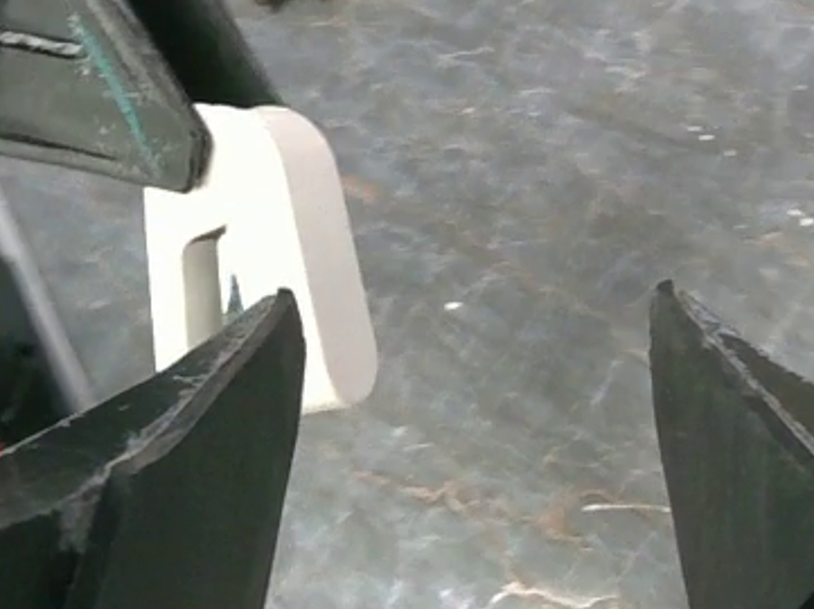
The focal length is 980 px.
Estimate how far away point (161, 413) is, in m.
0.10
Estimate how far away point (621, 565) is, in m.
0.34
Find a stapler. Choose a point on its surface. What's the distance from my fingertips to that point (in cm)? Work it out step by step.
Where the fingertips would meet: at (474, 311), depth ≈ 15.0 cm
Stapler: at (267, 249), depth ≈ 19.2 cm
Ahead = object depth − fingertip depth = 19.2 − 15.0 = 4.2 cm
Right of the fingertips ≈ -4.1 cm
Down from the fingertips ≈ -0.7 cm
Straight-line distance = √(ahead² + right² + down²) = √(4.2² + (-4.1)² + (-0.7)²) = 5.9 cm
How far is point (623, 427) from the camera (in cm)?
36.8
